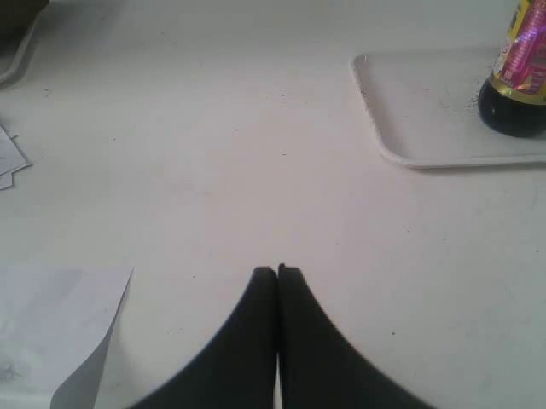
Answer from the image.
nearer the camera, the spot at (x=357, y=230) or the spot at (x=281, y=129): The spot at (x=357, y=230).
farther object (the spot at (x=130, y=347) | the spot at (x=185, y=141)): The spot at (x=185, y=141).
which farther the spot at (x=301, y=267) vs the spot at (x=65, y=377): The spot at (x=301, y=267).
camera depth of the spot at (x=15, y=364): 233 mm.
